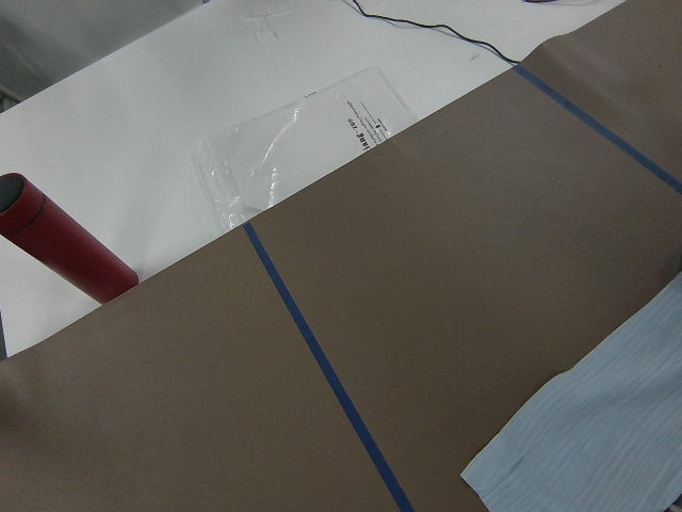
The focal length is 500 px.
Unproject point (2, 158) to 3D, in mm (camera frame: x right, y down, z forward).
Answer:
(-647, -192, 942)

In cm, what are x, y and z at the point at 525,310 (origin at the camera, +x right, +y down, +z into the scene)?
(17.5, 4.9, 47.0)

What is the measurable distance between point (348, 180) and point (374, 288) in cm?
15.1

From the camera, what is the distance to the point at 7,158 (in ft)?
3.080

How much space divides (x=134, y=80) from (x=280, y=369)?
763mm

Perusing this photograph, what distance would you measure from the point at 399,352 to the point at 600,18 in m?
0.525

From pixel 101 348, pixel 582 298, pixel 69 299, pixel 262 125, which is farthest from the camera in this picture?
pixel 262 125

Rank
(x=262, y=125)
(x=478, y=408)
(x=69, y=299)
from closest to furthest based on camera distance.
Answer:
(x=478, y=408), (x=69, y=299), (x=262, y=125)

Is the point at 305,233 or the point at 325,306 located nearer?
the point at 325,306

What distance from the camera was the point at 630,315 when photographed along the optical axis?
0.448 metres

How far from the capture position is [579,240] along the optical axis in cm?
49.6

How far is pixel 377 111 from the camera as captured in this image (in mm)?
791

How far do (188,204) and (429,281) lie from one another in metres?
0.440

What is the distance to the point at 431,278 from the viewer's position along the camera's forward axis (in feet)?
1.666

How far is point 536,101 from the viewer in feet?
1.966

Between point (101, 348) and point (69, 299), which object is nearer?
point (101, 348)

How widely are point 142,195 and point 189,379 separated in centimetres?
41.3

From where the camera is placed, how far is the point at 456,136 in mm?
598

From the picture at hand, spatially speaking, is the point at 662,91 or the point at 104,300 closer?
the point at 662,91

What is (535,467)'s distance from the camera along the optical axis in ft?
1.318

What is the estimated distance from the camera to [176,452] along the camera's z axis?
47.1cm

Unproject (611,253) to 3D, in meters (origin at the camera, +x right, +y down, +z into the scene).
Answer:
(0.262, -0.005, 0.482)
